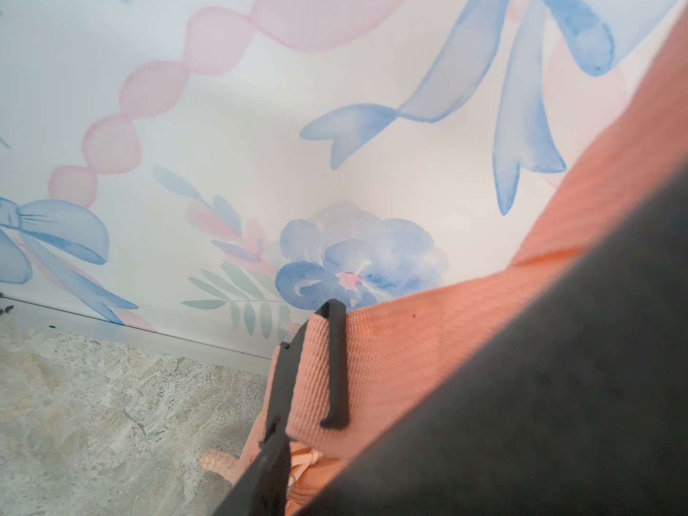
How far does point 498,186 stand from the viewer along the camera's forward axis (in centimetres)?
21.8

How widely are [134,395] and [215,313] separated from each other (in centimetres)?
9.2

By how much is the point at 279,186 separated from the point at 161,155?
0.249 feet

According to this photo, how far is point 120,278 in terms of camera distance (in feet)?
1.011

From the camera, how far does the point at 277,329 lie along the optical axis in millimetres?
346

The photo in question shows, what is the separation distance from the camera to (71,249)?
0.942 feet

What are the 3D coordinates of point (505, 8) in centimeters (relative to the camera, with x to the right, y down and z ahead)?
(7.9, -11.5, 15.3)

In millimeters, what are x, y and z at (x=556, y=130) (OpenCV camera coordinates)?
(132, -74, 189)

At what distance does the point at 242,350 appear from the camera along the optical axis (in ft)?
1.176

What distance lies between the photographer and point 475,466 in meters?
0.058

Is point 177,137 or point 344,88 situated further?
point 177,137

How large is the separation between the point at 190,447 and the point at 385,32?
0.330m

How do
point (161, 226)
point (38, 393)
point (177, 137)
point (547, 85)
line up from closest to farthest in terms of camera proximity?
point (547, 85)
point (177, 137)
point (161, 226)
point (38, 393)

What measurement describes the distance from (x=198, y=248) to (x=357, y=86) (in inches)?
7.03

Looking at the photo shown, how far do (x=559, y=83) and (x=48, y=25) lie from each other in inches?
10.60

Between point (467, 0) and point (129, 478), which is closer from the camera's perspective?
point (467, 0)

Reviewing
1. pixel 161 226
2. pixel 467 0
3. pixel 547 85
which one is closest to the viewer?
pixel 467 0

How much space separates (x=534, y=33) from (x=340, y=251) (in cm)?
18.1

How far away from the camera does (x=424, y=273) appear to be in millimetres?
280

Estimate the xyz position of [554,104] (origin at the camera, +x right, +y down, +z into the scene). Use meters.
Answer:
(0.124, -0.084, 0.180)

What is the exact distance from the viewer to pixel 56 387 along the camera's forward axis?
0.289m

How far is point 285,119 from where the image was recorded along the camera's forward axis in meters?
0.199

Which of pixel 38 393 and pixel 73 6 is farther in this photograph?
pixel 38 393
